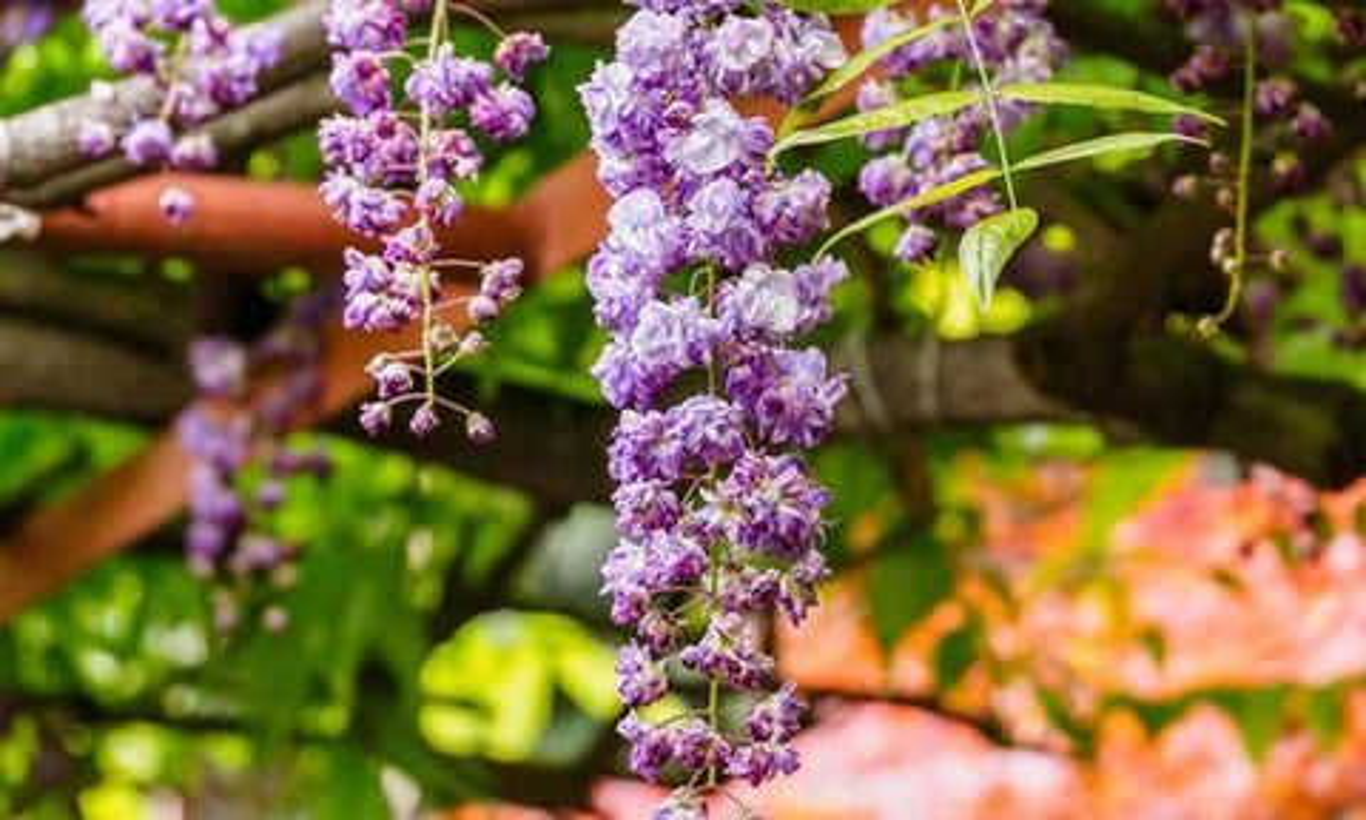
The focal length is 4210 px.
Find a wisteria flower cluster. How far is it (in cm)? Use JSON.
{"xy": [251, 451], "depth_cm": 173.1}
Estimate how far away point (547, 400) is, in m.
1.92
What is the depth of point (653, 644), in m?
0.95
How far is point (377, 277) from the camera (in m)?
0.98
